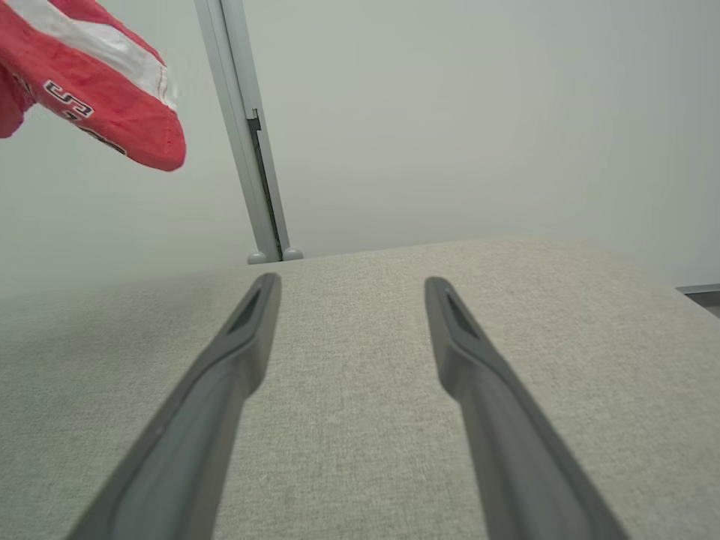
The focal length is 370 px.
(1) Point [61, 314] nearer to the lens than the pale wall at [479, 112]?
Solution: yes
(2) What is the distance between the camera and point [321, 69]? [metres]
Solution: Somewhere near 0.562 metres.
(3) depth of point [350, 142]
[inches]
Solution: Roughly 24.4 inches from the viewpoint.
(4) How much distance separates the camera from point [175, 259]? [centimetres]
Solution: It's about 71.5 centimetres away.
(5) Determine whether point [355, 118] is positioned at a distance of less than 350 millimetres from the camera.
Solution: no
